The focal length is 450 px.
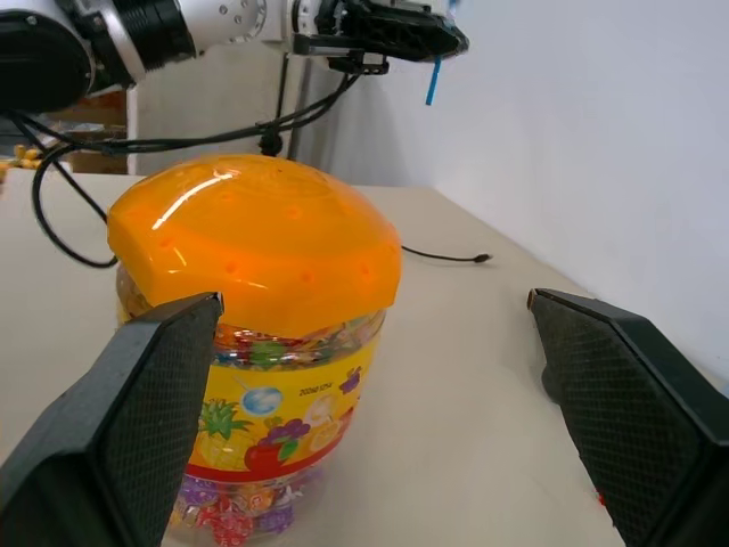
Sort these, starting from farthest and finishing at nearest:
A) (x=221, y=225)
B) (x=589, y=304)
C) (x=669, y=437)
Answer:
1. (x=221, y=225)
2. (x=589, y=304)
3. (x=669, y=437)

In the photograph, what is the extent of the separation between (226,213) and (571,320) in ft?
0.453

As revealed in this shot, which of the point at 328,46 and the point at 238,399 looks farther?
the point at 328,46

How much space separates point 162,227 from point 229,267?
0.108 ft

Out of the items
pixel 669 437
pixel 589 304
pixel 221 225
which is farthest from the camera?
pixel 221 225

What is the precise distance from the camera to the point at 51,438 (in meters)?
0.055

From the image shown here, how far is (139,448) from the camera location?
6.2 cm

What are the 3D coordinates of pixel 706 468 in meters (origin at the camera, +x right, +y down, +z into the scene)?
(0.044, 0.025, 0.055)

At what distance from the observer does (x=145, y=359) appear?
0.066 meters

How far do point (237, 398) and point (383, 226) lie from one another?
11.0 cm

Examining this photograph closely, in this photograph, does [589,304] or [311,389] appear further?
[311,389]

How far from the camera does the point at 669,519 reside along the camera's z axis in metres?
0.060

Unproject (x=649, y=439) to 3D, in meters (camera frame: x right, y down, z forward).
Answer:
(0.042, 0.024, 0.064)

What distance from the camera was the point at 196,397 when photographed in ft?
0.284

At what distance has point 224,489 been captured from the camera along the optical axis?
0.224 m

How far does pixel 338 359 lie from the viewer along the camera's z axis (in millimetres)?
201

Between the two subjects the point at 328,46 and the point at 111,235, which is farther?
the point at 328,46

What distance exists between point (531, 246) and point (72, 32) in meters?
0.747

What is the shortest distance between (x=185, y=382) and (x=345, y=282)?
11.2cm

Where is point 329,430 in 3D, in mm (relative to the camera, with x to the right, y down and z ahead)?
(-13, 80, 228)

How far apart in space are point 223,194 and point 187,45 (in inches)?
6.90

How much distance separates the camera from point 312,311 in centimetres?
18.0

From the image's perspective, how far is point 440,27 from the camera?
28.8 centimetres
